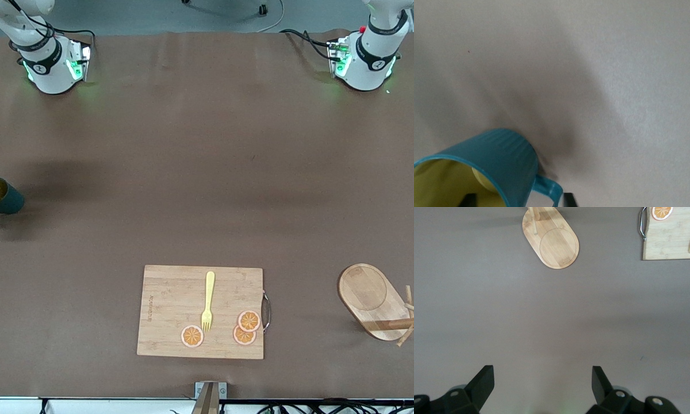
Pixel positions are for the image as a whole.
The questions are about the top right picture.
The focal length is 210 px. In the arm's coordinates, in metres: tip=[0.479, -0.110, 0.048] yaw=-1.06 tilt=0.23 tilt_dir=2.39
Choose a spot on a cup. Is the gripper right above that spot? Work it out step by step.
Cup: pixel (475, 181)
Where the gripper would land: (526, 188)
Error right in the picture ~ -0.054 m
Error up in the picture ~ -0.003 m
Picture right, in the arm's axes = (cos(yaw), sin(yaw)) = (cos(-1.06), sin(-1.06)) = (0.489, -0.872)
Picture up, in the arm's axes = (-sin(yaw), cos(yaw)) = (0.872, 0.489)
Move = error right * picture right + error up * picture up = -0.054 * (0.489, -0.872) + (-0.003) * (0.872, 0.489) = (-0.029, 0.046) m
Goal = tip + move = (0.479, -0.110) + (-0.029, 0.046) = (0.450, -0.064) m
Distance to move = sqrt((-0.029)**2 + 0.046**2) = 0.054 m
Lined up (within 0.02 m)? 0.054 >= 0.02, so no
